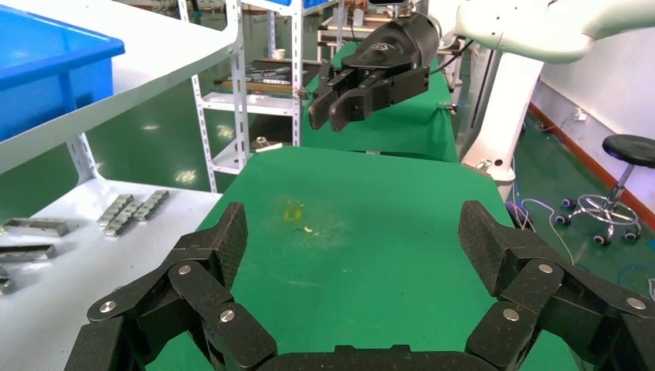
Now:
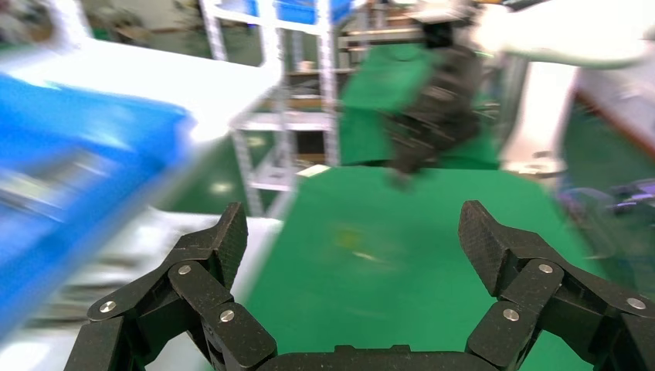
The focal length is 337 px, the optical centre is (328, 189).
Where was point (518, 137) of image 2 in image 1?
[476, 141]
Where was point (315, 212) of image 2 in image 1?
[266, 187]
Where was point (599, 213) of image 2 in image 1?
[545, 223]
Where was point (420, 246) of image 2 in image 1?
[367, 225]
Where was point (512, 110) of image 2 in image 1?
[475, 118]
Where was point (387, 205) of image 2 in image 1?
[340, 186]
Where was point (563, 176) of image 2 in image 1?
[512, 186]
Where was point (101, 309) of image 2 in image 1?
on the gripper
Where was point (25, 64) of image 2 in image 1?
out of view
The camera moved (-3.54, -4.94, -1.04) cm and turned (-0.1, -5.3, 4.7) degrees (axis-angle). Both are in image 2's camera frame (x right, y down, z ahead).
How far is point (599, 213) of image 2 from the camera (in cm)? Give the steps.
Same point in image 1: (545, 223)
Lens distortion: small
With the camera's turn undone = (545, 223) rotated by (0.1, 5.3, -4.7) degrees = (594, 204)
Disparity in y = 204 - 213 = -9 px, too small to triangulate
Depth ≈ 174.0 cm
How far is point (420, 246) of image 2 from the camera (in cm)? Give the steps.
Same point in image 1: (367, 225)
Lens distortion: small
With the camera's turn undone = (367, 225) rotated by (0.1, 5.3, -4.7) degrees = (402, 220)
Disparity in y = 220 - 246 = -26 px
Pixels from centre = 220 - 189 = 31 px
Depth = (focal length × move down - pixels from centre × move ahead) / disparity = (337 × (-4.94) - 31 × (-1.04)) / (-26) = (-1664.78 - (-32.24)) / (-26) = -1632.54 / (-26) = 62.8 cm
